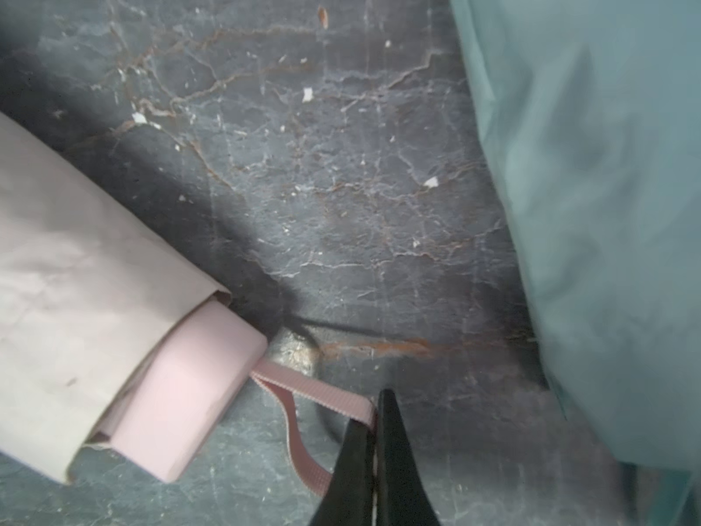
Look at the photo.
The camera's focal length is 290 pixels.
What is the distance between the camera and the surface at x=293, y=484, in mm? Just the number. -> 120
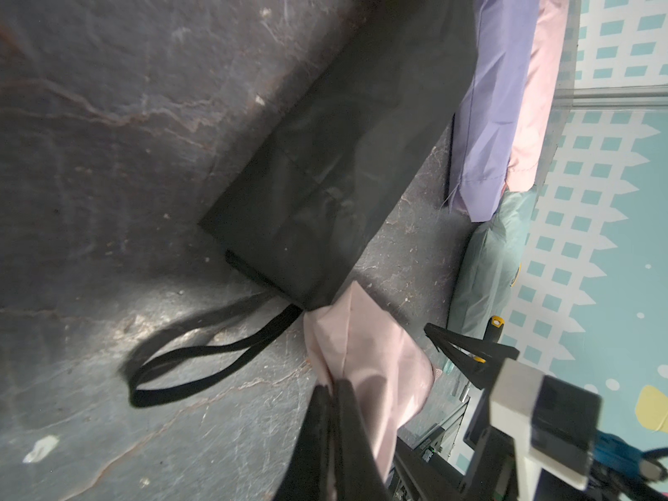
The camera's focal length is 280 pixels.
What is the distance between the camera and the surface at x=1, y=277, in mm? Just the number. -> 71
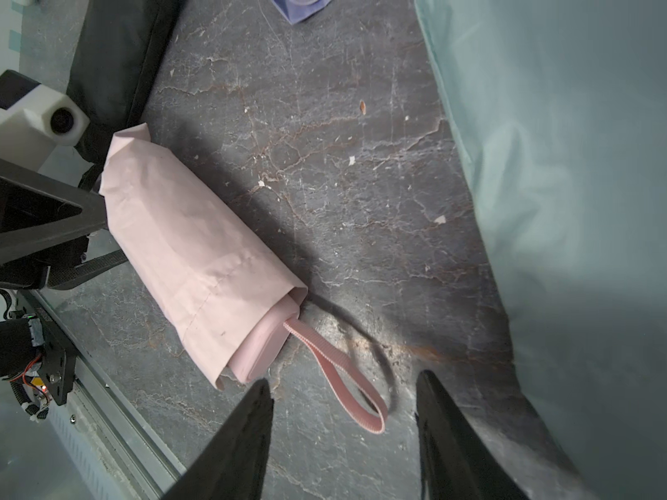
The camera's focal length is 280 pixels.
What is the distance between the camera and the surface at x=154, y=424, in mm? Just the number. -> 247
